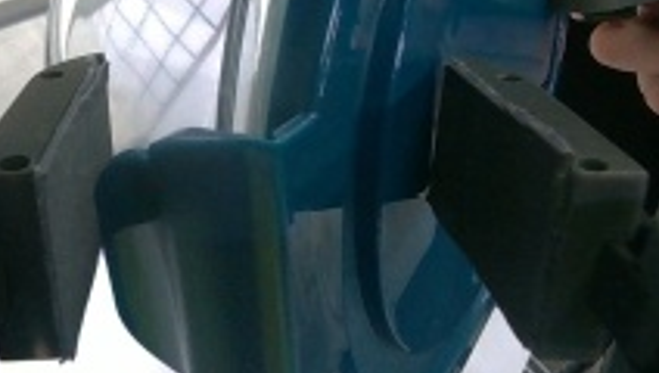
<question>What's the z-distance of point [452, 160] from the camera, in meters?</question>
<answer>about 0.114 meters</answer>
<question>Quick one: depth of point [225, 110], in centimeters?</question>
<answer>about 9.4 centimeters</answer>
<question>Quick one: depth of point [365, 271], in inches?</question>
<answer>about 4.4 inches</answer>
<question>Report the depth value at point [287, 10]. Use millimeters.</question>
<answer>about 89 millimeters</answer>
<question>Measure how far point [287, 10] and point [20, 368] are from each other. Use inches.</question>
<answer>about 11.9 inches</answer>
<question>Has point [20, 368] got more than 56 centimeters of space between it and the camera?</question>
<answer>no</answer>
